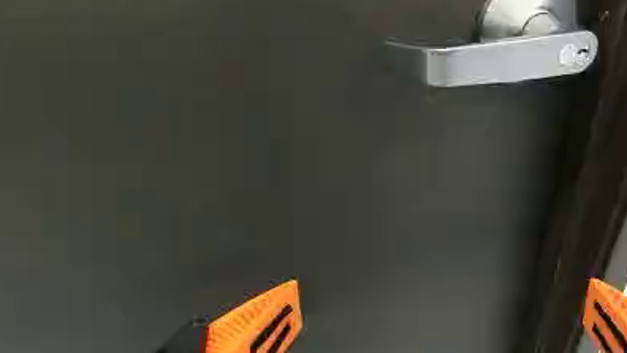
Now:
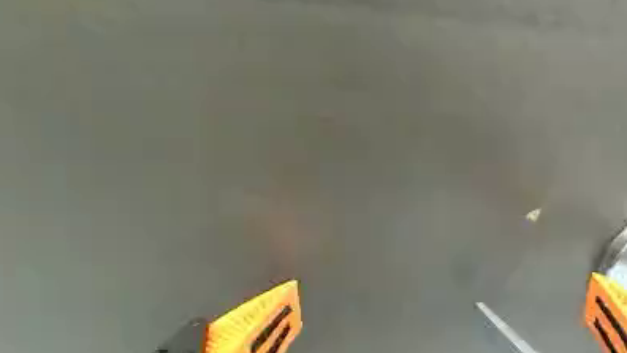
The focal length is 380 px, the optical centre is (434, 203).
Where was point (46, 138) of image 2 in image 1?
out of view
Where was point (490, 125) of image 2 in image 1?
out of view
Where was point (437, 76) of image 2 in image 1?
out of view
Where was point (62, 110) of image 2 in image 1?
out of view
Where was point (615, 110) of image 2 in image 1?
out of view
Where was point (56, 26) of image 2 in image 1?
out of view
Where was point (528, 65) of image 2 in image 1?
out of view
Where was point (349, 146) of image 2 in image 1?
out of view
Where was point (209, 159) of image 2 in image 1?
out of view
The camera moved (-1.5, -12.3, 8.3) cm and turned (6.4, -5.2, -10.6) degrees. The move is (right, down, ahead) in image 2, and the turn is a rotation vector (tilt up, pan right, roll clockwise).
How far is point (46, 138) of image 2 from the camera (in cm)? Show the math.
Same point in image 1: out of view, so can't triangulate
Depth by eye ≈ 14.2 cm
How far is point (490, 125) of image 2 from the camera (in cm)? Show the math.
Same point in image 1: out of view, so can't triangulate
Depth by eye ≈ 16.7 cm
